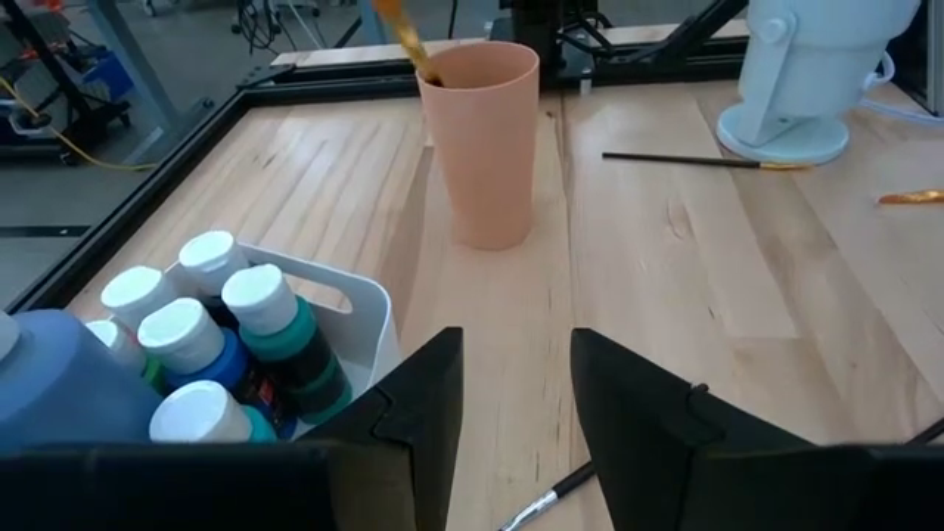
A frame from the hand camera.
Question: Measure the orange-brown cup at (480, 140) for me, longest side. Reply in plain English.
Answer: Tip to tip, the orange-brown cup at (480, 140) measures about 0.142 meters.

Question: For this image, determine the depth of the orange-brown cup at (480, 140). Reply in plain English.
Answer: Along the camera's viewing axis, the orange-brown cup at (480, 140) is 0.290 meters out.

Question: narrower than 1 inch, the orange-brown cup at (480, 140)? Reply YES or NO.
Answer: NO.

